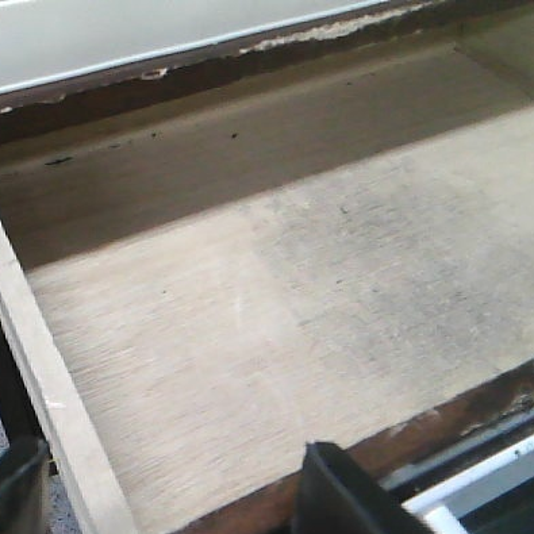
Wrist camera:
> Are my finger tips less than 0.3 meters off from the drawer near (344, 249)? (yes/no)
yes
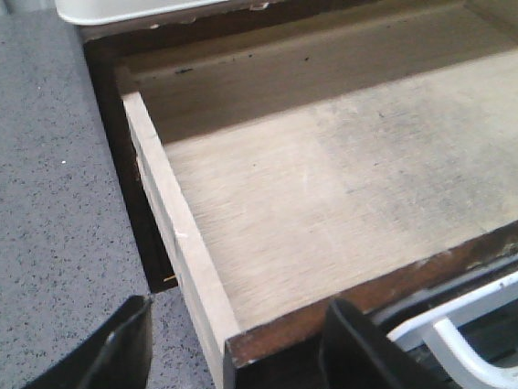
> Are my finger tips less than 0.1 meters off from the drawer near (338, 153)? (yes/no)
no
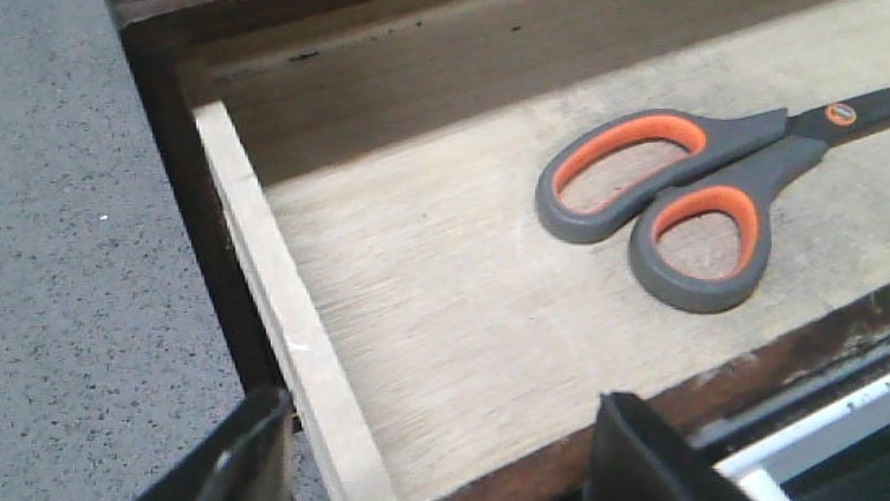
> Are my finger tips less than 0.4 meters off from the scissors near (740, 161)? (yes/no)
yes
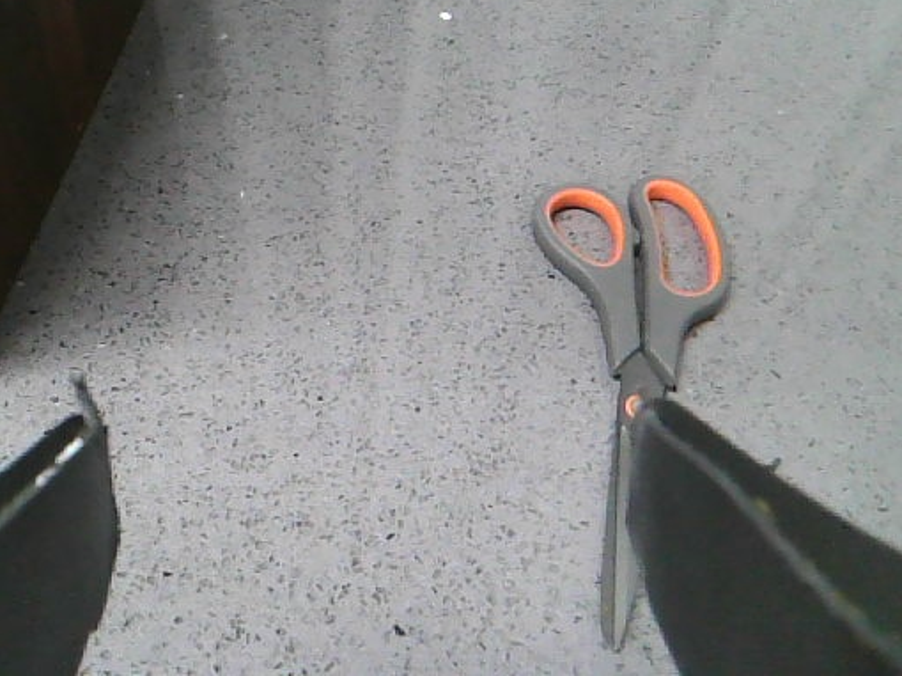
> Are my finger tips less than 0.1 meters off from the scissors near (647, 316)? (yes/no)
no
